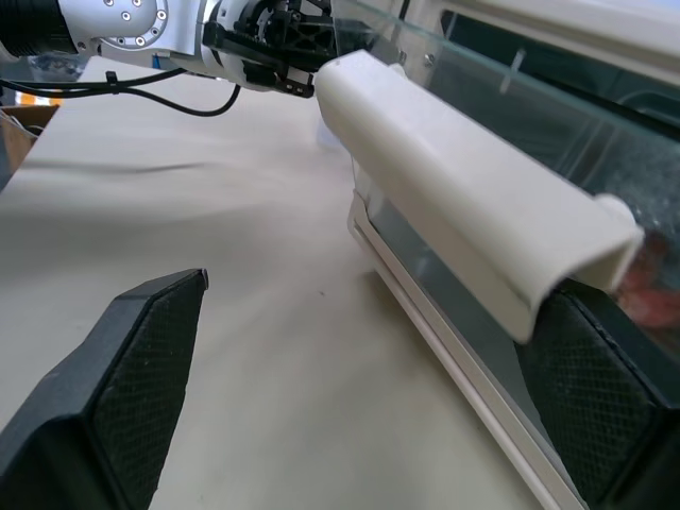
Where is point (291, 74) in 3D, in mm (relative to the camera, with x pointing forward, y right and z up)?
(280, -29, 120)

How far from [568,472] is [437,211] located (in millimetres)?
54

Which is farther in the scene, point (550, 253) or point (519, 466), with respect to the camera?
point (519, 466)

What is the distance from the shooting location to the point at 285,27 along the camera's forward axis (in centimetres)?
26.1

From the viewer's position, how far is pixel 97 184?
0.339 meters

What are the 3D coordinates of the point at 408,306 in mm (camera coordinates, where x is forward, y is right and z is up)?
(257, 45, -32)

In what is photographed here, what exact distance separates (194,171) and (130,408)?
351 millimetres

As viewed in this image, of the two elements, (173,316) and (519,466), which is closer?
(173,316)

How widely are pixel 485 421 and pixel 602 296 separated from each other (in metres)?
0.159

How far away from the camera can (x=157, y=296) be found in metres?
0.077

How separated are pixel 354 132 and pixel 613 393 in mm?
88

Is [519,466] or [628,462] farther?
[519,466]

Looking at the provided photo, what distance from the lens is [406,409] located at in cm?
23.5

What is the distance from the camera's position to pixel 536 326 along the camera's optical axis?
7.9 cm

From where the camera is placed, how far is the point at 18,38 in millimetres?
257

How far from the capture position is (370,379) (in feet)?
0.812

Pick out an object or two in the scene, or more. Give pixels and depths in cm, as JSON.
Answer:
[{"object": "handle", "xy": [457, 224], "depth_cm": 8.7}]

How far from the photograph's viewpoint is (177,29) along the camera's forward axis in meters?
0.272
